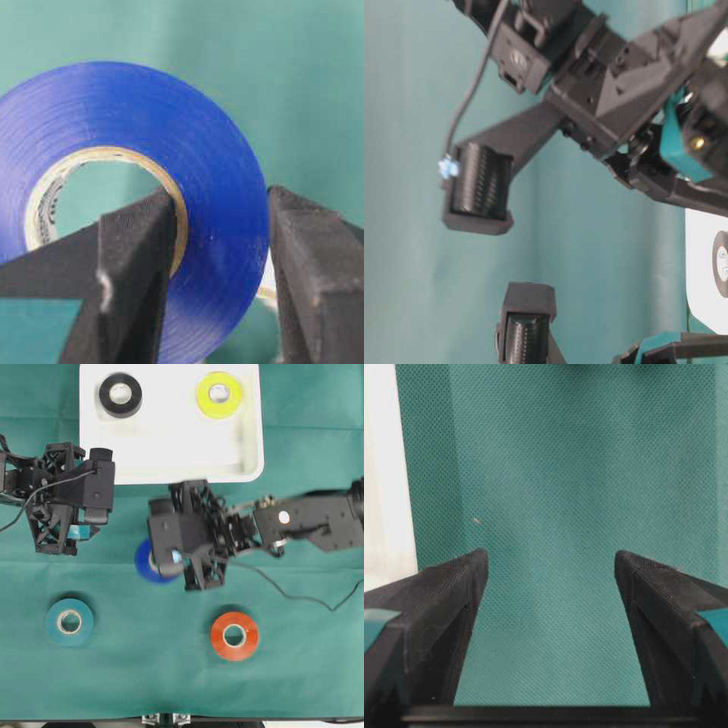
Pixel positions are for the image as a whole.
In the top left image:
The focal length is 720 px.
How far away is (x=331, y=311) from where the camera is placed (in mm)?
92

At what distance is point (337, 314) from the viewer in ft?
0.293

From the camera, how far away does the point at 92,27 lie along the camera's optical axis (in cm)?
24.1

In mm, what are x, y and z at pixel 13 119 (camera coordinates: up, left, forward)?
(12, 33, 146)

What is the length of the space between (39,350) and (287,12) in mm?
189

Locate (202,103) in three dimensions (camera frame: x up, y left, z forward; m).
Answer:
(0.016, -0.004, 0.148)

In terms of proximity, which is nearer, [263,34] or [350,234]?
[350,234]

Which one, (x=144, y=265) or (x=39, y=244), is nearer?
(x=144, y=265)

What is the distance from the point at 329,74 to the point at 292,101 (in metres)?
0.017

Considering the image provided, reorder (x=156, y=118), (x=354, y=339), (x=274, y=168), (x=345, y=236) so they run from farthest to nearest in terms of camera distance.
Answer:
(x=274, y=168), (x=156, y=118), (x=345, y=236), (x=354, y=339)

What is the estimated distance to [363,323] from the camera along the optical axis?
0.270ft

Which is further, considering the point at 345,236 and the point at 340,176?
the point at 340,176

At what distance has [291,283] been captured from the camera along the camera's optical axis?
124 millimetres

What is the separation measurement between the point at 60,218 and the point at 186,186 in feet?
0.310

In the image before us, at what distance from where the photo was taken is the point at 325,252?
108 millimetres

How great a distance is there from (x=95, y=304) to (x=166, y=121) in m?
0.064

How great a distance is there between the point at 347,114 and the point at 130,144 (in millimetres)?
117

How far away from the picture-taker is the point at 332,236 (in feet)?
0.377

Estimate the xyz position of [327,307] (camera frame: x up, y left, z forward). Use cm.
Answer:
(-1.6, -1.9, 9.3)

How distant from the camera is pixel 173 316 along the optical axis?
15.1 cm

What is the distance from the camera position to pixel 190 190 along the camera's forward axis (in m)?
0.148

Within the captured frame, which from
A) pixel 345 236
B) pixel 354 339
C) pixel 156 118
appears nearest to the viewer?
pixel 354 339
